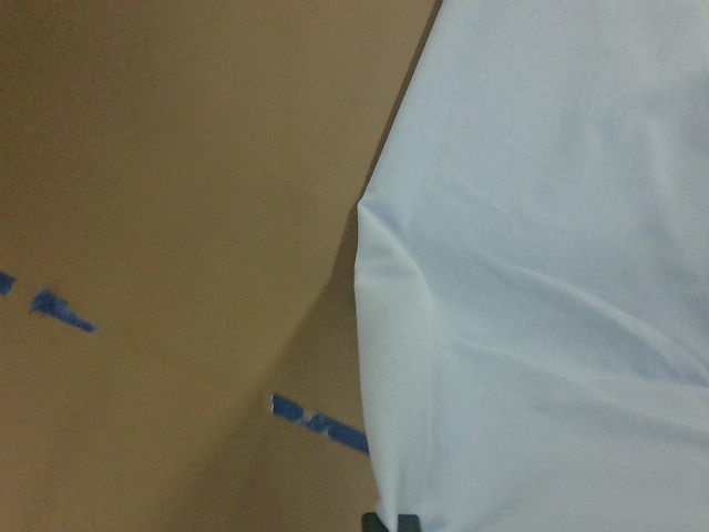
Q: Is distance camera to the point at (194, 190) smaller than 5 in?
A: no
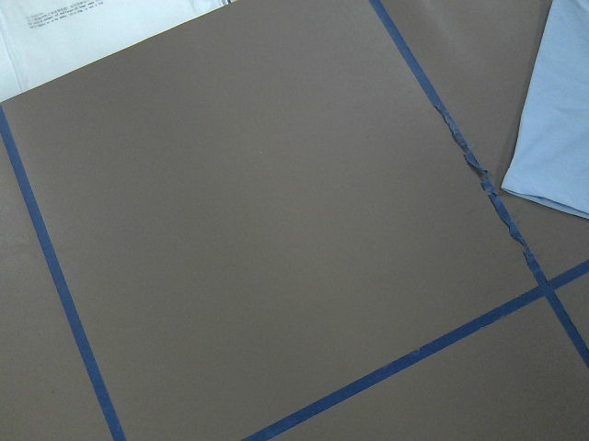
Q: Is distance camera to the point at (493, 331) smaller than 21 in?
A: yes
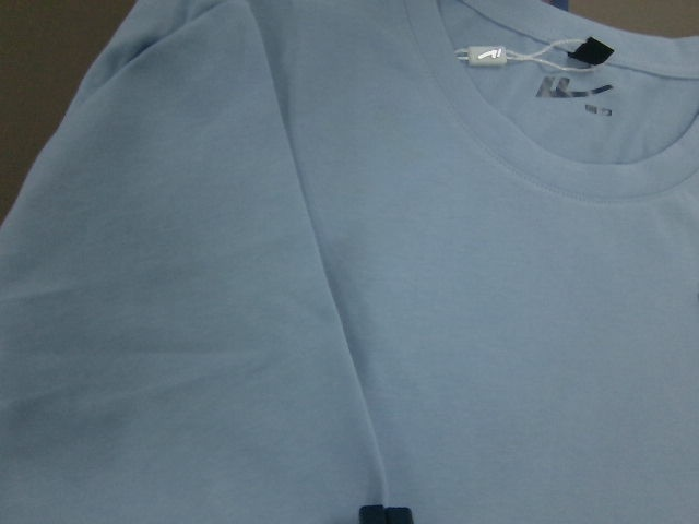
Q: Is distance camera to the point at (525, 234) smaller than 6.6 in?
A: no
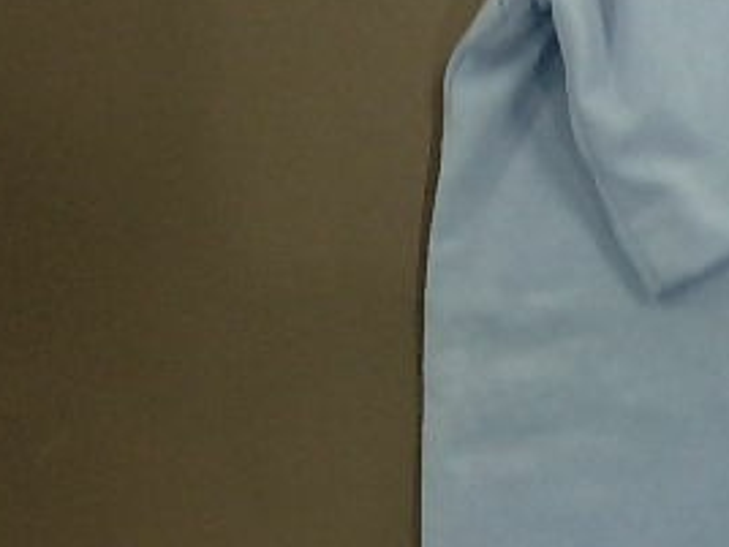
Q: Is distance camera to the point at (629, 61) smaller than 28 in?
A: yes
